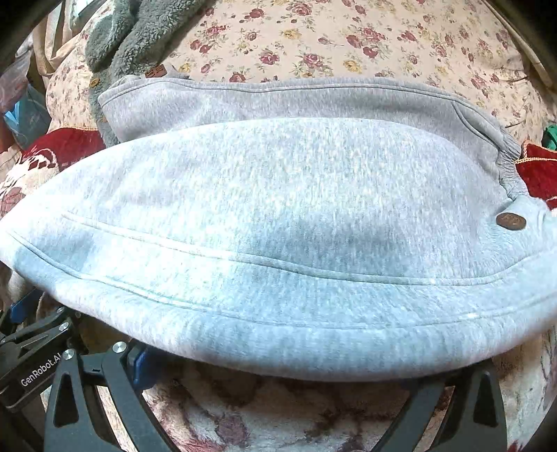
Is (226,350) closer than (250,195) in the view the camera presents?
Yes

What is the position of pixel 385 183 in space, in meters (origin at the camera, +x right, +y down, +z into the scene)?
(0.072, -0.037, 0.123)

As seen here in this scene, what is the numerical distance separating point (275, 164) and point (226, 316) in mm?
98

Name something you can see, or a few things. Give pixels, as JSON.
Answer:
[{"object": "waist", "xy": [516, 168]}, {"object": "floral bedspread", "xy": [331, 42]}]

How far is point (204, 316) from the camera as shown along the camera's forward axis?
0.081 meters

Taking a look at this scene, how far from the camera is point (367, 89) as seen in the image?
205mm

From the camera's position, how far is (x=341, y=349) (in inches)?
2.60

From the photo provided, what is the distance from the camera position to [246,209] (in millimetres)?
126

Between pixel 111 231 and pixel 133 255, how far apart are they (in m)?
0.034

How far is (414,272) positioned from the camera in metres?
0.099

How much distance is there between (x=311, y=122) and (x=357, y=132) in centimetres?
3.5

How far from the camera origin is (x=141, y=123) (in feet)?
0.684

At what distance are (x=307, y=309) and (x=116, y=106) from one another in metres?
0.348

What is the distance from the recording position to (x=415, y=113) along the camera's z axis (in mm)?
207

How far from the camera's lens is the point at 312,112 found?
0.800ft

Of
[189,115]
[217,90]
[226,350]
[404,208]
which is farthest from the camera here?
[217,90]

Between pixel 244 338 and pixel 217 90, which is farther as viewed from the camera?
pixel 217 90

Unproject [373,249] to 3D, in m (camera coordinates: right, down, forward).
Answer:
(0.054, 0.005, 0.109)
